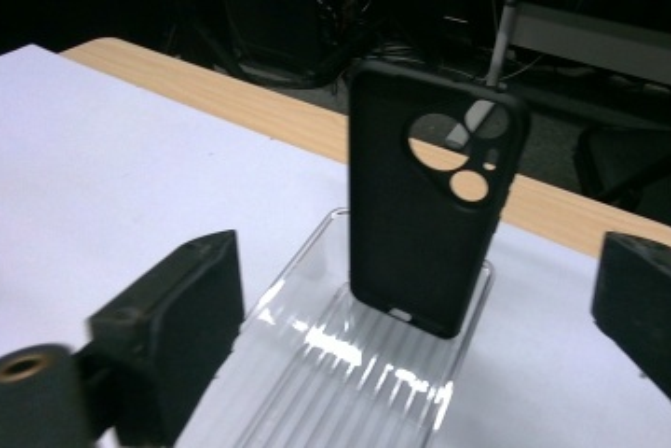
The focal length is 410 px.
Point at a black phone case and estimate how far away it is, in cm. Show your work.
Location: (422, 230)
Endpoints: (349, 179), (496, 222)
Apparent span = sqrt((496 - 349)^2 + (222 - 179)^2) = 153 px
Physical span: about 7.6 cm
Depth = focal length * physical span / apparent span = 410 * 7.6 / 153 = 20.4 cm
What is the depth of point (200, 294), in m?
0.071
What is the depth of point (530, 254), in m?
0.314
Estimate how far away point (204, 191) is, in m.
0.356
